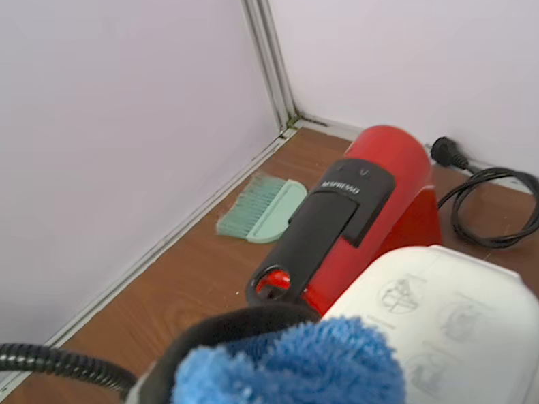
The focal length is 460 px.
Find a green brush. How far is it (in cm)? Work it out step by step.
Pixel: (257, 219)
Edges: (243, 239), (280, 179)
Apparent size = sqrt((280 - 243)^2 + (239 - 179)^2) = 70 px
Real size: about 10.9 cm
Distance = focal length * real size / apparent size = 460 * 10.9 / 70 = 71.6 cm
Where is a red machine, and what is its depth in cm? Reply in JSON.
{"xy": [366, 212], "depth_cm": 34.5}
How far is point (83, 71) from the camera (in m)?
0.597
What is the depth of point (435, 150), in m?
0.664
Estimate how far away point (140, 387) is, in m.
0.076
